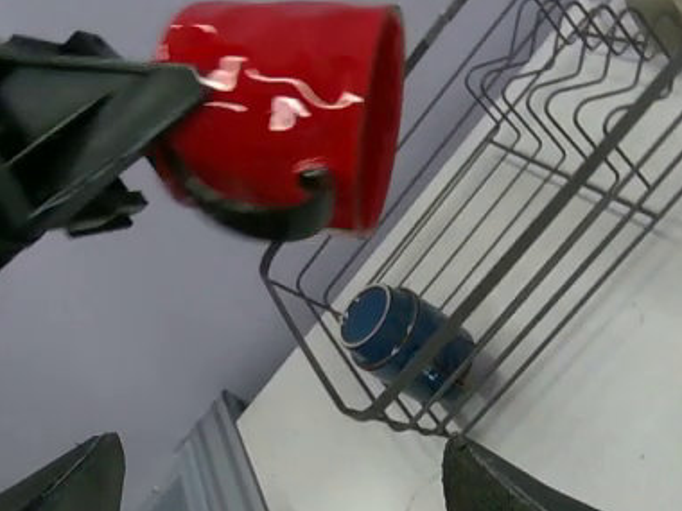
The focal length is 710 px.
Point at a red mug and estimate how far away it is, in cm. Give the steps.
Location: (300, 74)
Edges: (279, 2), (279, 208)
Size in pixels = 208 - 2 = 206 px
True size ~ 7.5 cm
Depth = focal length * true size / size in pixels = 710 * 7.5 / 206 = 25.8 cm
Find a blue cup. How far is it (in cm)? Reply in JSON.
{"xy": [388, 323], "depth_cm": 46.5}
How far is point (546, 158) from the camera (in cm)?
56.8
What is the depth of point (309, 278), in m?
0.742
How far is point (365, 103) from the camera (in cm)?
23.2
